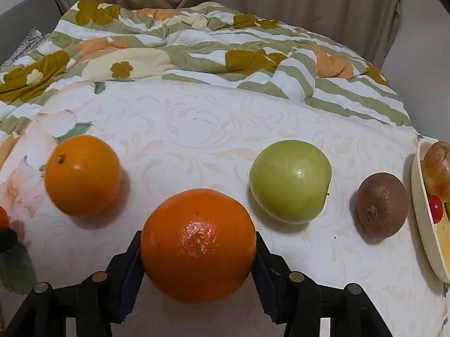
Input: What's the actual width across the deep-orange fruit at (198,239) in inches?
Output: 2.0 in.
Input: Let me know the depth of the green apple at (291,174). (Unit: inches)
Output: 4.2 in.
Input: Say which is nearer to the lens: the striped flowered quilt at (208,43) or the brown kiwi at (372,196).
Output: The brown kiwi.
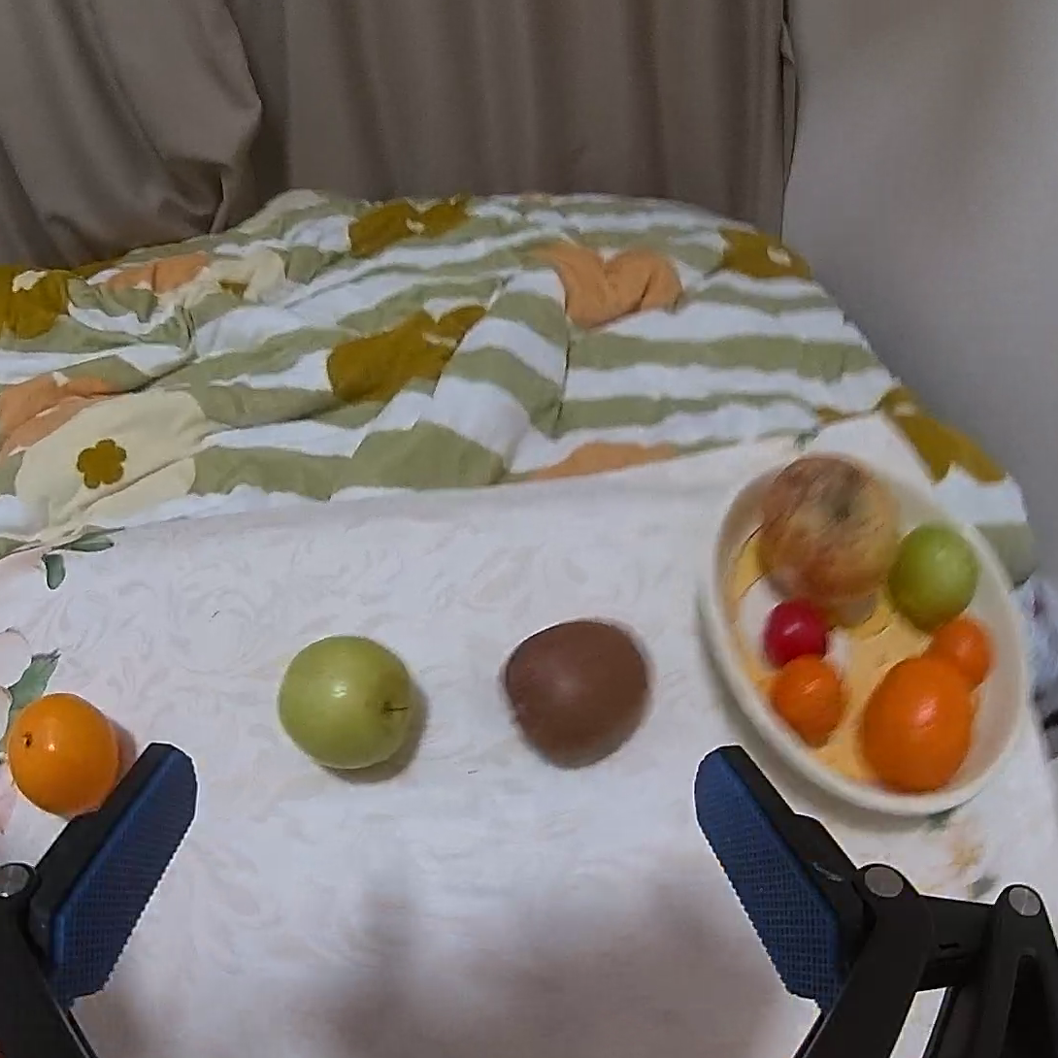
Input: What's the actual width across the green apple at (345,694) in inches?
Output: 2.1 in.
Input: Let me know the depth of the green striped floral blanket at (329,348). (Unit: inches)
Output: 27.3 in.
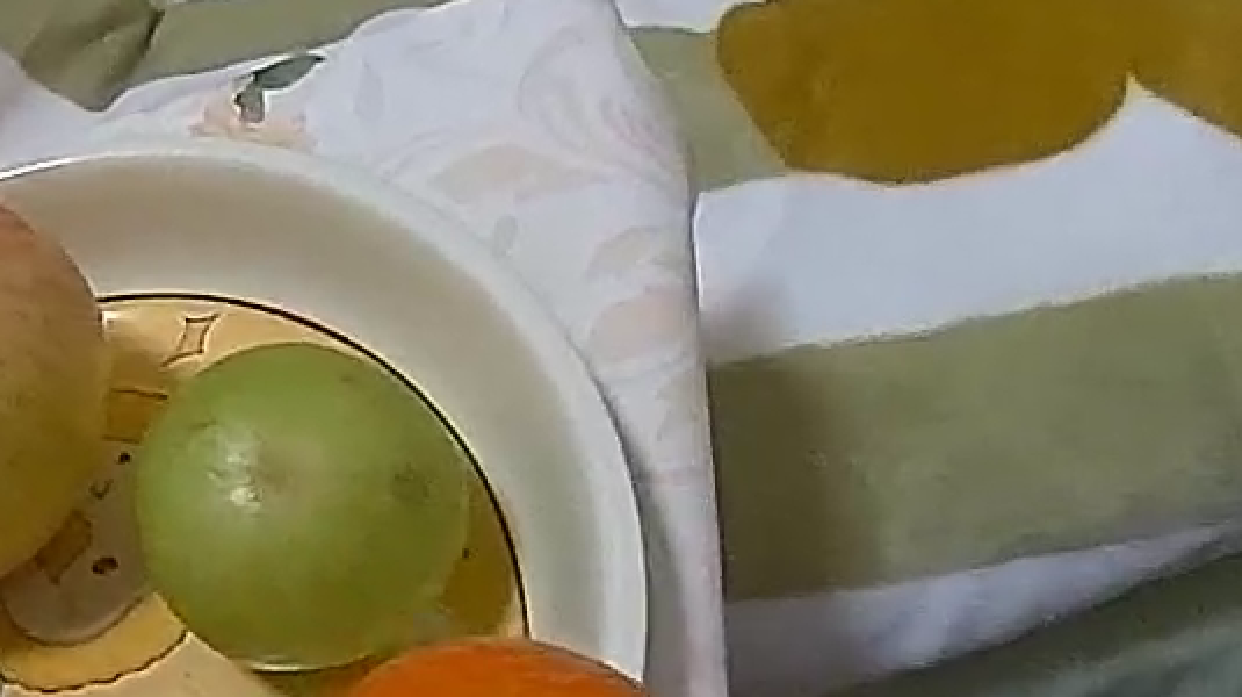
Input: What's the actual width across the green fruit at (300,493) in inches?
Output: 2.0 in.
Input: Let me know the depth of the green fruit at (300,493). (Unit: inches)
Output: 8.1 in.
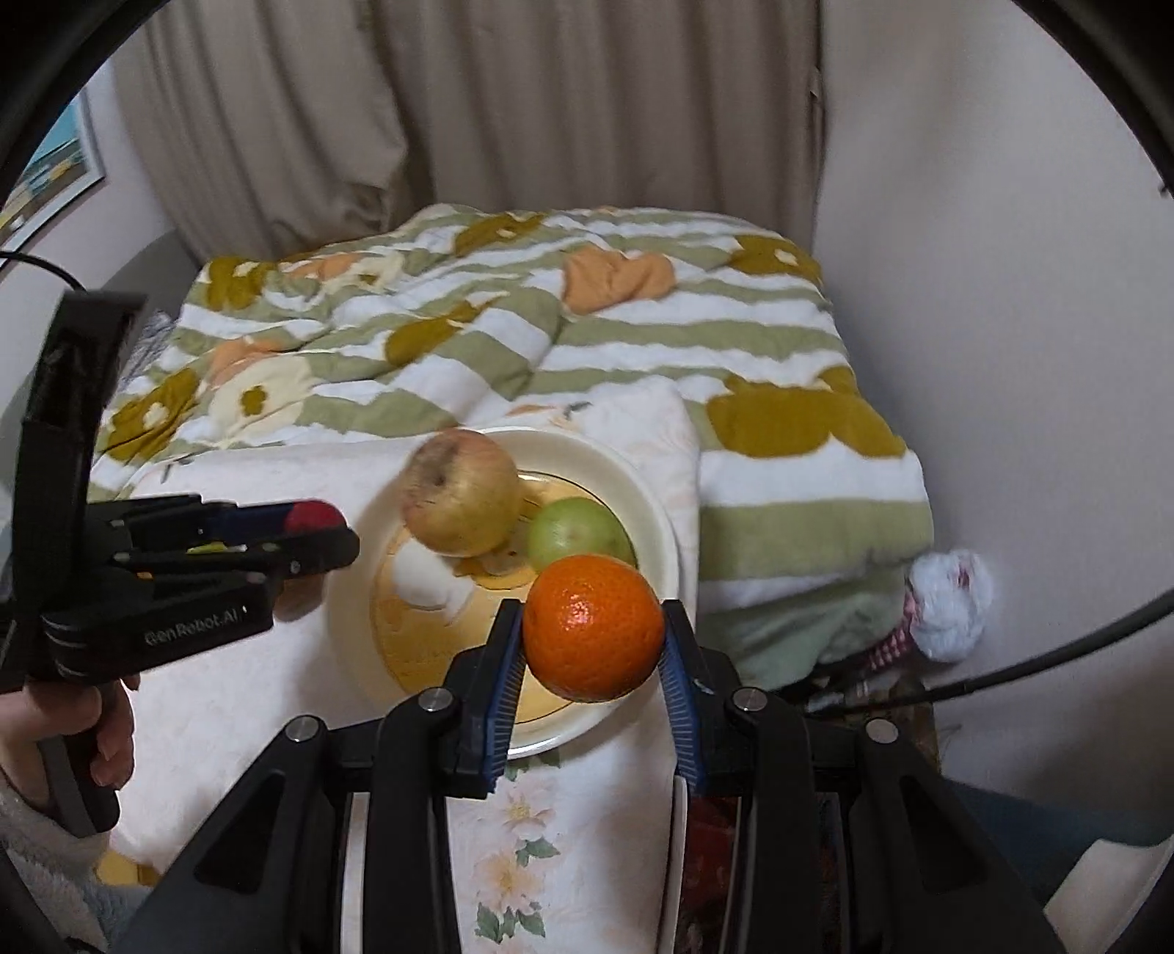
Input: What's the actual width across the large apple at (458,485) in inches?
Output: 2.7 in.
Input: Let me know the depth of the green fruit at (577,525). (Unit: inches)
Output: 8.7 in.
